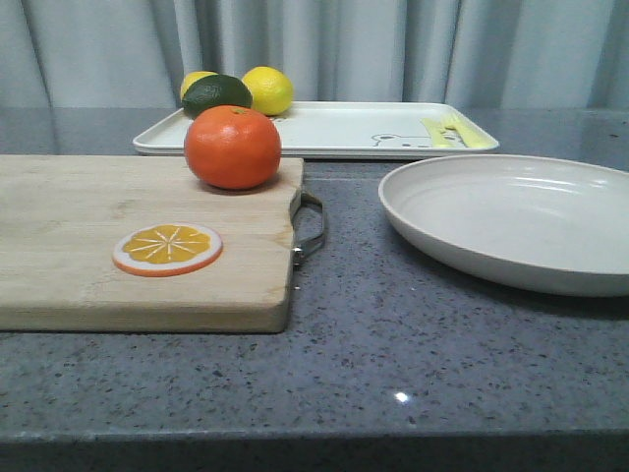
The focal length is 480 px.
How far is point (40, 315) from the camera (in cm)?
22.1
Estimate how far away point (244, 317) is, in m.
0.220
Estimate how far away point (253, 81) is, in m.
0.647
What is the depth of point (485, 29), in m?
0.730
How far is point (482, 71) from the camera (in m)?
0.765
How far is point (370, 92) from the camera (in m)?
0.750
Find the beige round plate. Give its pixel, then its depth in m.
(581, 209), 0.354 m
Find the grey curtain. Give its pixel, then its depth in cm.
(469, 55), 73.5 cm
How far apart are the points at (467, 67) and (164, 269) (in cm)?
65.0
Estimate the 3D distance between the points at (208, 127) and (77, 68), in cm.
54.1
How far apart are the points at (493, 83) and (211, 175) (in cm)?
62.8
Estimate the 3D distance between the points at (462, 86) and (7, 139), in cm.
71.5
